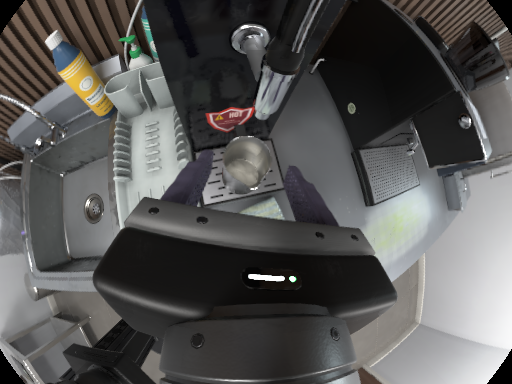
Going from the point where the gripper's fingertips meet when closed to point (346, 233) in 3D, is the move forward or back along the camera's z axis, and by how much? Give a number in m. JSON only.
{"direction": "back", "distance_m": 0.104}

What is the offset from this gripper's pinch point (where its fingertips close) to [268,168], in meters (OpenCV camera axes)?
(0.024, -0.009, 0.069)

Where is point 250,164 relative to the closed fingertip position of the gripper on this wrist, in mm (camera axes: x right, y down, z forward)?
(-4, -30, 168)

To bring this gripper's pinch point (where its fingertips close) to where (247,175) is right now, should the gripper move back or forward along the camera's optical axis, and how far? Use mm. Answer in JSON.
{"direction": "forward", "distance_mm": 163}

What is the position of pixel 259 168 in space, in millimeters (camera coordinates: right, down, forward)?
(6, -44, 334)

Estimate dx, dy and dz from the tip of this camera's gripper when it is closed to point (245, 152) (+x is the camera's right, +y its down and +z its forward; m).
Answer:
(-0.012, -0.045, 0.128)

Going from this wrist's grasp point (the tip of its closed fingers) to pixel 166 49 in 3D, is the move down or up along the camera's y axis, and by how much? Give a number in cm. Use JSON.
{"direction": "up", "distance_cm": 9.6}

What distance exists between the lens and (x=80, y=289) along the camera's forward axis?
0.273 m

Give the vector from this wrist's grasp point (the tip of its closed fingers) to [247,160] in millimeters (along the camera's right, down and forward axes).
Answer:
(-10, -37, 167)

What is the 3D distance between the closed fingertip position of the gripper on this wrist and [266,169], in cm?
8.7

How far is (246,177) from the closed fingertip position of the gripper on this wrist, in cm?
16.2

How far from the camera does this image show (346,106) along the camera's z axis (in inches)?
16.96

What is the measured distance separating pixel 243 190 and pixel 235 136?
0.095 meters

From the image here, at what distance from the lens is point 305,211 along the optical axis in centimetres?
12.6

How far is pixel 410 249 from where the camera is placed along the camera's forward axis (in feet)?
1.525

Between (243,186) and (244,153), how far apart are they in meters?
0.081

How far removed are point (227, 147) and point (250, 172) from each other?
0.358 feet

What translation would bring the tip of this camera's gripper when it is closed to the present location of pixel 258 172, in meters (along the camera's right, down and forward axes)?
(0.011, -0.014, 0.166)

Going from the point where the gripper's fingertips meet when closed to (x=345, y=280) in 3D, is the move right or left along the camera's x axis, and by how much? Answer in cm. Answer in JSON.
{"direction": "right", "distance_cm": 3.8}

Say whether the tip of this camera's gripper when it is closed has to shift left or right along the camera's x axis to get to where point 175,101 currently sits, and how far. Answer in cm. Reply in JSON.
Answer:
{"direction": "left", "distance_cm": 8.9}
